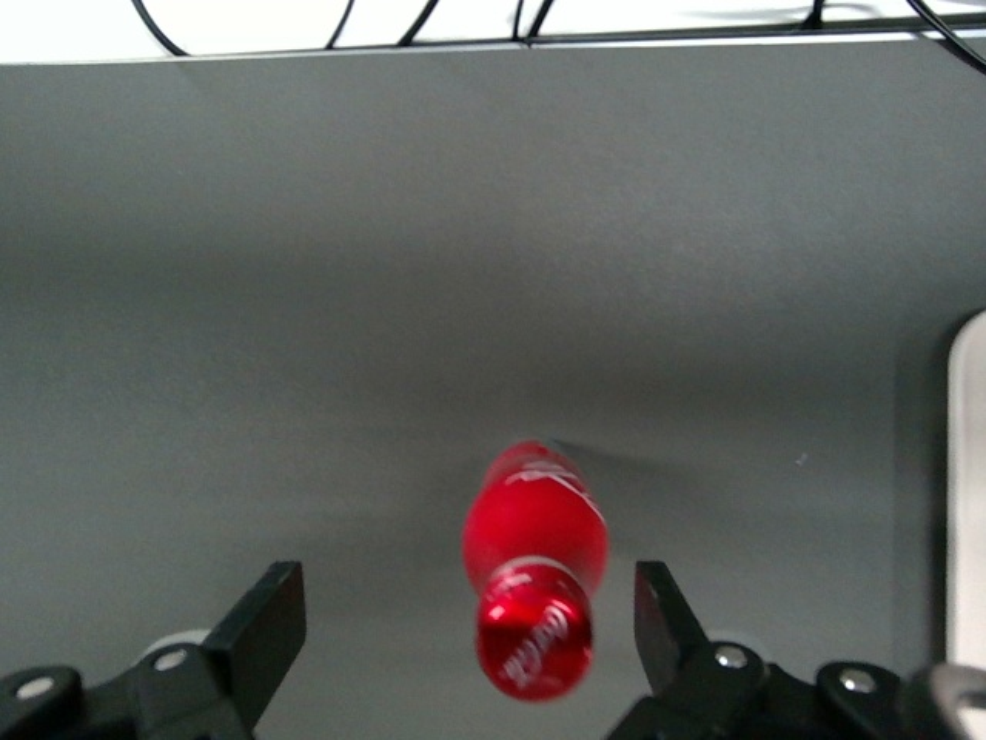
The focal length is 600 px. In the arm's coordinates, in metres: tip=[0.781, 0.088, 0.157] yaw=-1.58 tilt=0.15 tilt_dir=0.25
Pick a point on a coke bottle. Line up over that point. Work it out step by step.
Coke bottle: at (535, 541)
Spot straight below the gripper: (469, 554)
Gap right in the image ~ 0.020 m
Gap up in the image ~ 0.007 m
Image right, in the arm's axes = (cos(yaw), sin(yaw)) = (cos(-1.58), sin(-1.58)) = (-0.009, -1.000)
Image up, in the arm's axes = (-sin(yaw), cos(yaw)) = (1.000, -0.009)
Move = gap right * image right + gap up * image up = 0.020 * (-0.009, -1.000) + 0.007 * (1.000, -0.009) = (0.007, -0.020) m
Goal = tip + move = (0.781, 0.088) + (0.007, -0.020) = (0.788, 0.068) m
Distance to move = sqrt(0.007**2 + (-0.020)**2) = 0.021 m
Lined up before the move (within 0.02 m)? 0.021 >= 0.02, so no
